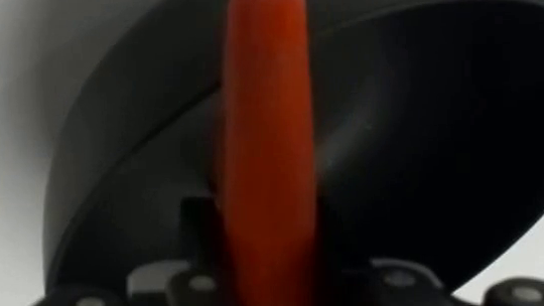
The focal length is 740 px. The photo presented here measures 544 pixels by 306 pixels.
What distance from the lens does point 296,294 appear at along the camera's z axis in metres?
0.146

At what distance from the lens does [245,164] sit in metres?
0.149

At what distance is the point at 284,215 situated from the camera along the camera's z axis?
0.484 feet

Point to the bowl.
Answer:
[128, 100]

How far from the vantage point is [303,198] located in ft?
0.490

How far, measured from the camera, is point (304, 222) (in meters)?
0.149
